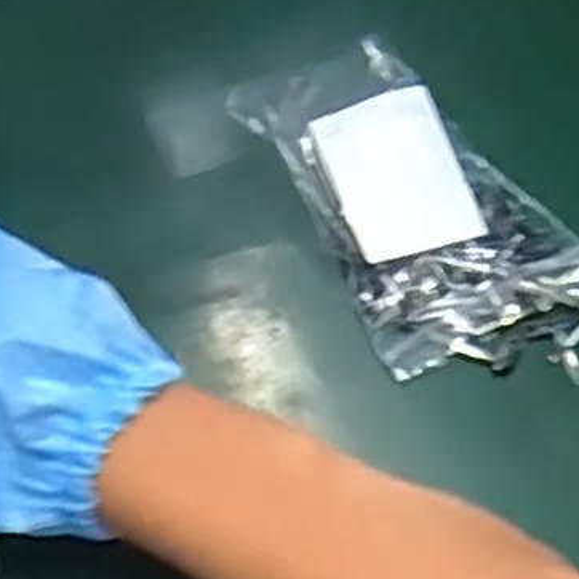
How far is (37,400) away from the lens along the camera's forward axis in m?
0.319

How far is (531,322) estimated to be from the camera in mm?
424

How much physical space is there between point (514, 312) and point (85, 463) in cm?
18.3

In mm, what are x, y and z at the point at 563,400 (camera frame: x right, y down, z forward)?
(103, 41, 405)

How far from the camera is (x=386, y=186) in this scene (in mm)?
437

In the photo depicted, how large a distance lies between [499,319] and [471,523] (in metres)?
0.125

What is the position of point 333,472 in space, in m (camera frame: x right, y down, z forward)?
(0.013, 0.053, 0.318)

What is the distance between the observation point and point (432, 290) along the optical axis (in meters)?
0.425

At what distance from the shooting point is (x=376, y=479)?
31.9 centimetres

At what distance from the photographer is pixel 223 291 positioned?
48.0cm

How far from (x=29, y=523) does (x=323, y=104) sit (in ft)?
0.719

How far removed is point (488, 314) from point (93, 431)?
0.559ft

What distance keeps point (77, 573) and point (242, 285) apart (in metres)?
0.158

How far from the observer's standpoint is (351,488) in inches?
12.40

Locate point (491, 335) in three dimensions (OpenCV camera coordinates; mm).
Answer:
(78, 17, 420)

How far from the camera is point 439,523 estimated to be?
12.25 inches

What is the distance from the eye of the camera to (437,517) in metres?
0.313
